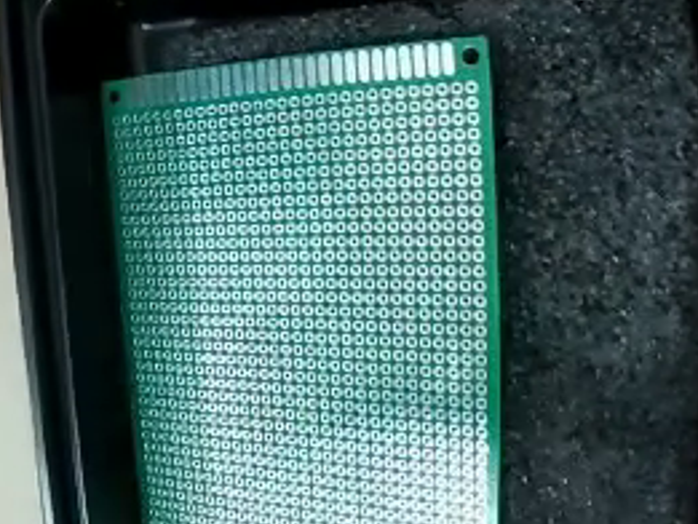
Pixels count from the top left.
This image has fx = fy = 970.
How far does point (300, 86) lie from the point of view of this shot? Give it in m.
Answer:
0.173 metres
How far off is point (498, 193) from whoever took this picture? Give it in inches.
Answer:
6.5 inches
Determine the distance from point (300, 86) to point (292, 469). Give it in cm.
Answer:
7.2 centimetres
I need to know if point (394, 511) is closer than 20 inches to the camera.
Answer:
yep
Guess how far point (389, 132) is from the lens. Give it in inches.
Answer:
6.6 inches
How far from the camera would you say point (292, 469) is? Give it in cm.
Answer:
18.3 centimetres
